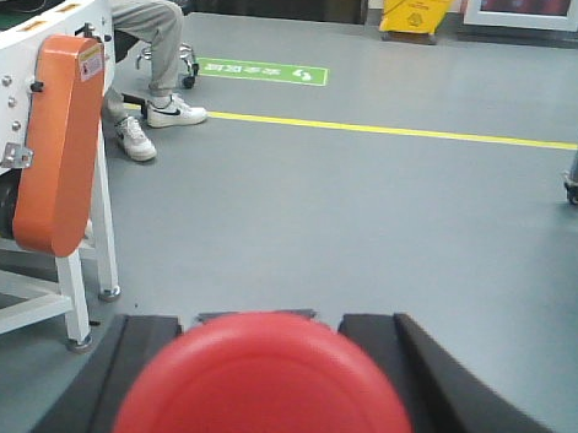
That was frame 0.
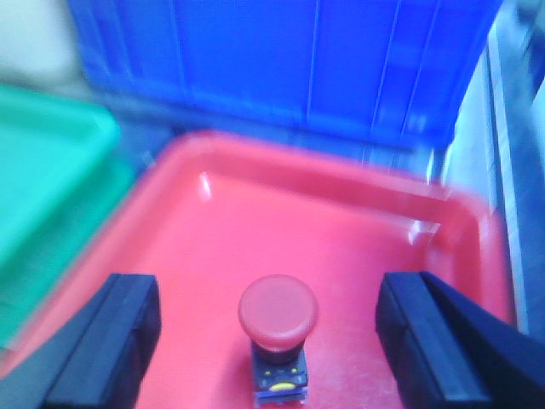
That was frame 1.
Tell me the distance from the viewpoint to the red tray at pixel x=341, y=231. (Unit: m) It's 0.33 m away.
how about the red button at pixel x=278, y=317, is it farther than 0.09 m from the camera Yes.
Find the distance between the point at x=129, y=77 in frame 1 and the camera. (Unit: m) Maybe 0.47 m.
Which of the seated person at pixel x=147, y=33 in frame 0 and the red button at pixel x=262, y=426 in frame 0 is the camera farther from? The seated person, it's more distant.
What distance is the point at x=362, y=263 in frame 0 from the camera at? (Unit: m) 1.91 m.
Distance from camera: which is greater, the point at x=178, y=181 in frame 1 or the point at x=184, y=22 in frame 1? The more distant is the point at x=184, y=22 in frame 1.
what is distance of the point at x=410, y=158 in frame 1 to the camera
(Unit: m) Looks like 0.39 m.
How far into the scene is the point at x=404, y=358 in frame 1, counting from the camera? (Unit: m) I'd estimate 0.09 m.
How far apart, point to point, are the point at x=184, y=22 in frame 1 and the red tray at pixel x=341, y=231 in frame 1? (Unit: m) Roughly 0.25 m.
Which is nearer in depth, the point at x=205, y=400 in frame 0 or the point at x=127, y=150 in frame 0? That's the point at x=205, y=400 in frame 0.
